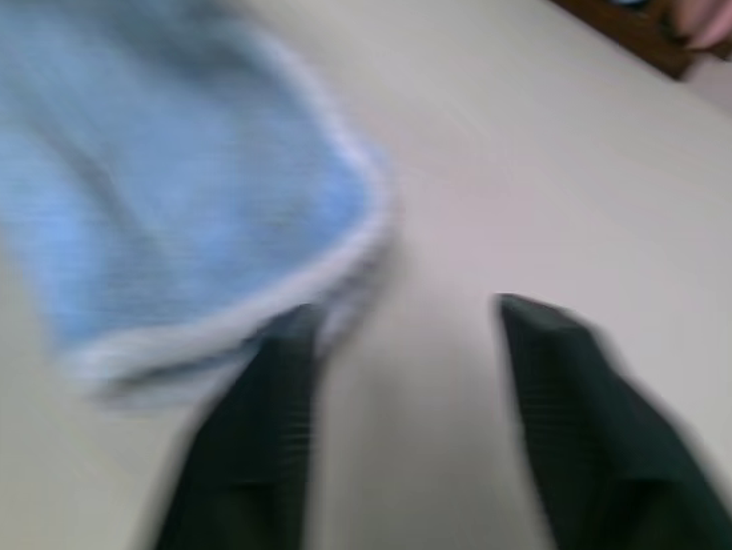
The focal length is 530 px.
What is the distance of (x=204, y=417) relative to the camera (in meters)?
0.068

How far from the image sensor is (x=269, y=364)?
0.074m

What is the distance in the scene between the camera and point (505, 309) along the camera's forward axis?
10.2cm

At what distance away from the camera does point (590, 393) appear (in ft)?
0.225

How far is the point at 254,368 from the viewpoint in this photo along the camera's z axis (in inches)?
2.91

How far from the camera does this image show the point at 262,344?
0.078 meters
